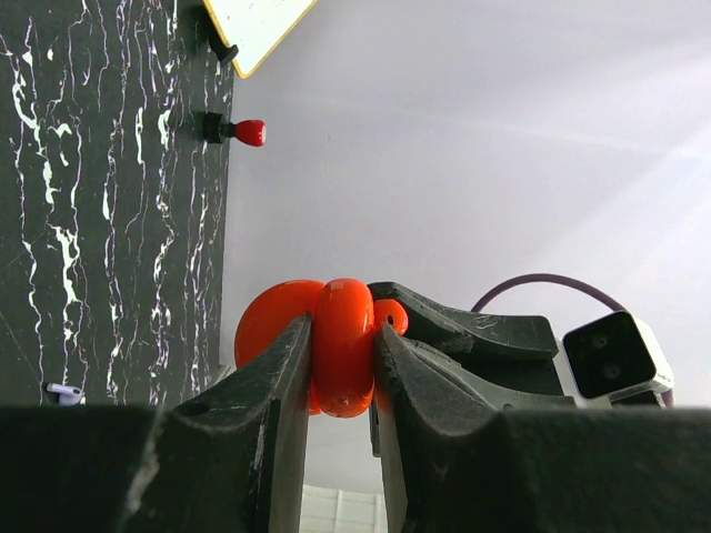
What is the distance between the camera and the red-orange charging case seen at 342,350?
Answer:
13.2 cm
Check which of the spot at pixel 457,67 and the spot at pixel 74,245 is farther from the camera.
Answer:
The spot at pixel 457,67
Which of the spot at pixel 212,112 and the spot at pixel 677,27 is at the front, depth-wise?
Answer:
The spot at pixel 212,112
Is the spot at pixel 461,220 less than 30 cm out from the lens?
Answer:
No
